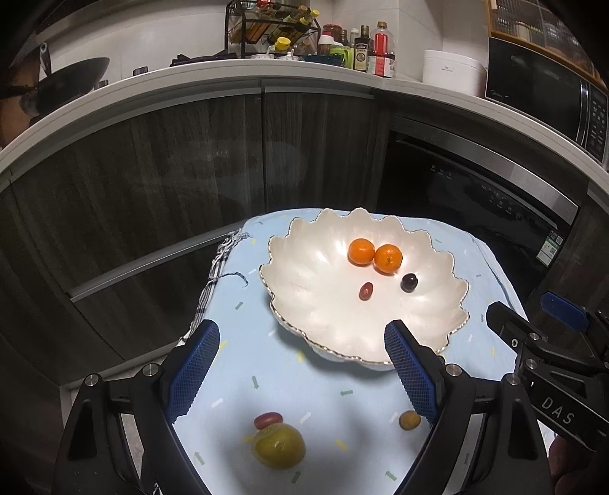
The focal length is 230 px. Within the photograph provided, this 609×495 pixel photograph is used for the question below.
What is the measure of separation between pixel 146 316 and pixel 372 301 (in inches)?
23.15

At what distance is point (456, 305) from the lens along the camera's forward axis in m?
0.26

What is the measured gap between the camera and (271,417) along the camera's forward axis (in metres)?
0.19

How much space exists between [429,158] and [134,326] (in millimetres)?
963

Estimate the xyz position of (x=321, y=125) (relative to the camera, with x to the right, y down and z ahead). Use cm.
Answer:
(5.2, -34.4, 53.4)

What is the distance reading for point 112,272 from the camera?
42.4 centimetres

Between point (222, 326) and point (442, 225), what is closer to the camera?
point (222, 326)

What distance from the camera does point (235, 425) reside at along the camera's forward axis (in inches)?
7.57

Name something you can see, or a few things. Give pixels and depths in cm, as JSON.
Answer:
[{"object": "green fruit", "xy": [279, 446], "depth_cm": 14.9}]

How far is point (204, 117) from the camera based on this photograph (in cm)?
37.3

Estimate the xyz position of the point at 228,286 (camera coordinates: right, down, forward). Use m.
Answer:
(-0.109, 0.041, 0.339)

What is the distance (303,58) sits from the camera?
0.53 m

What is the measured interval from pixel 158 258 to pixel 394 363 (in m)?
0.55

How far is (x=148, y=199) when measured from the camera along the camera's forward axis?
40.0cm

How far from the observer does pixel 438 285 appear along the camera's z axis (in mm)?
316

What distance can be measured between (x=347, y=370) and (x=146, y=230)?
1.568ft

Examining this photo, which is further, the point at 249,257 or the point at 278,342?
the point at 249,257

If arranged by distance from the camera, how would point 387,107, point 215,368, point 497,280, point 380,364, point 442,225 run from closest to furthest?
point 380,364 < point 215,368 < point 497,280 < point 442,225 < point 387,107
